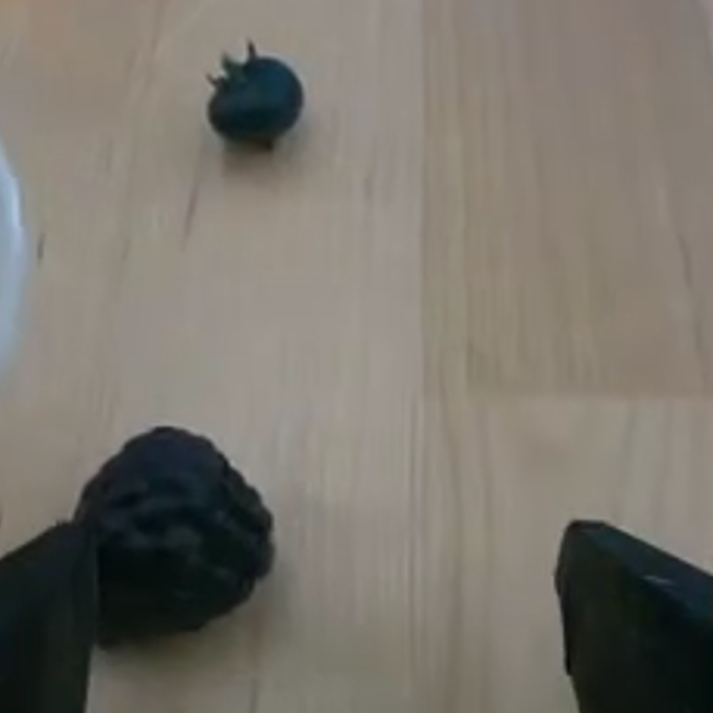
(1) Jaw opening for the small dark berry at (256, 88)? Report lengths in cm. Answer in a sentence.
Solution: For the small dark berry at (256, 88), the width is 1.4 cm.
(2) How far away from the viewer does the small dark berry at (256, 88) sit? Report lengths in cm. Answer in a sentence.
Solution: The small dark berry at (256, 88) is at a depth of 15.9 cm.
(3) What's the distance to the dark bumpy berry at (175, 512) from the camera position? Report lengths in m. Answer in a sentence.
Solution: The z-distance from the camera to the dark bumpy berry at (175, 512) is 0.120 m.
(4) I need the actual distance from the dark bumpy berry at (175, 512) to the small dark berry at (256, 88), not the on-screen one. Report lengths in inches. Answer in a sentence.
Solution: The real-world distance between the dark bumpy berry at (175, 512) and the small dark berry at (256, 88) is approximately 2.9 in.
